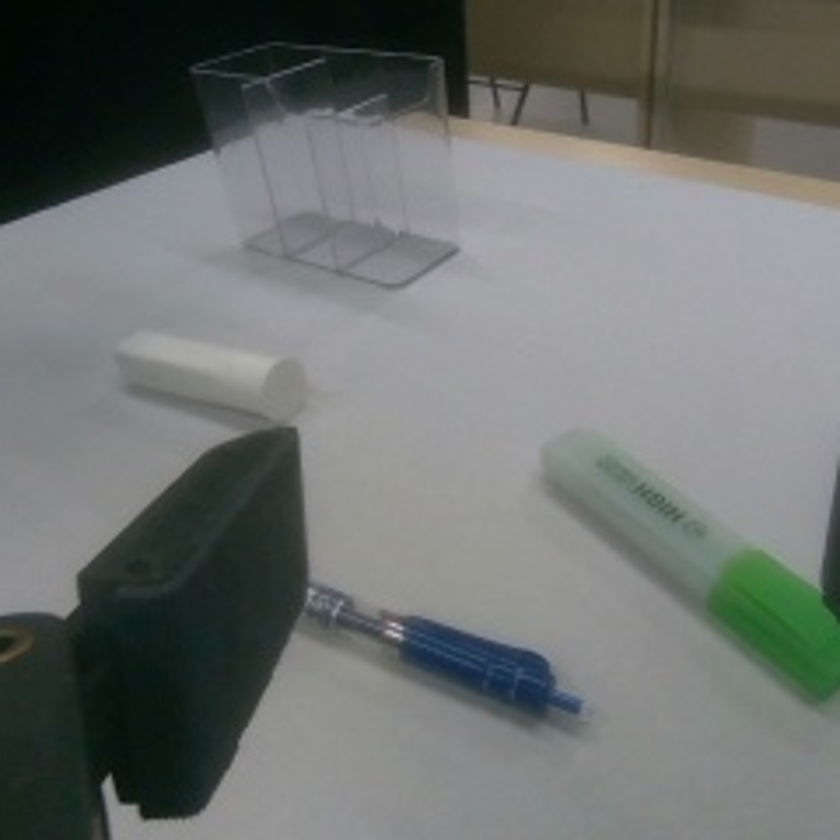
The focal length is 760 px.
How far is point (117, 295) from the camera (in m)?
0.41
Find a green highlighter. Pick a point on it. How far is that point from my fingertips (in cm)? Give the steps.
Where the fingertips would meet: pixel (556, 465), depth ~ 11.2 cm
Green highlighter: pixel (768, 603), depth ~ 20.7 cm
Forward = object depth - fingertip depth = 20.7 - 11.2 = 9.5 cm
Right of the fingertips ~ 6.5 cm
Down from the fingertips ~ 4.3 cm
Total distance = sqrt(forward**2 + right**2 + down**2) = sqrt(9.5**2 + 6.5**2 + 4.3**2) = 12.3 cm
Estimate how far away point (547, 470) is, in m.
0.27
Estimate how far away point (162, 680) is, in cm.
6.4
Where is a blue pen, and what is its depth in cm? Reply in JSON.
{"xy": [505, 673], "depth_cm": 19.9}
